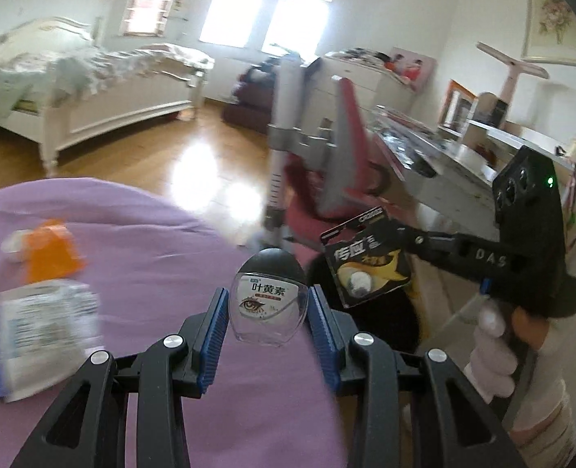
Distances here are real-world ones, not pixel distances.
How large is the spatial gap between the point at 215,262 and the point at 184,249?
0.04 meters

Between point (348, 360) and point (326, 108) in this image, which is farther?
point (326, 108)

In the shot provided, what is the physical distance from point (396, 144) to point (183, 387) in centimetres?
73.2

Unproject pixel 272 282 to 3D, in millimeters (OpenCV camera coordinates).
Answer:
(-7, 21, 108)

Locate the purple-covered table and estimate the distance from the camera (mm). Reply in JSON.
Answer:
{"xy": [152, 220], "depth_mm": 261}

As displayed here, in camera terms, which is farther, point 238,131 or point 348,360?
point 238,131

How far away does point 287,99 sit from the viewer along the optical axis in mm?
684

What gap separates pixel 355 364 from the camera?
0.07m

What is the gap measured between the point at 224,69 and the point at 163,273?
3.63m

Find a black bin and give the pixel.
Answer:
(396, 326)

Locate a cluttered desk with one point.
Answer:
(457, 155)

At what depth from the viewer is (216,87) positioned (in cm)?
302.7

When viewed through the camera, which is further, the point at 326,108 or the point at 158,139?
the point at 326,108

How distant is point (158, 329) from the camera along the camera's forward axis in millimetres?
177

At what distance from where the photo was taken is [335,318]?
9.3cm

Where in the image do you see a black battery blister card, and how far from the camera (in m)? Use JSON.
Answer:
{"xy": [368, 265], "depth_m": 0.165}

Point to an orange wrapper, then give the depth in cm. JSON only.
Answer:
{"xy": [54, 251], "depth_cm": 16.3}

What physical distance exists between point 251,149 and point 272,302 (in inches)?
87.99

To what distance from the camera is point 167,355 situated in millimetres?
66

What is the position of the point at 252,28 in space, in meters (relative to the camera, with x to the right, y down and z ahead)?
(-0.421, -2.856, 2.606)

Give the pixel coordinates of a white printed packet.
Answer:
[42,334]

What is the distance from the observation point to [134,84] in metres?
1.32

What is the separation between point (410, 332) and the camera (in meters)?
0.45
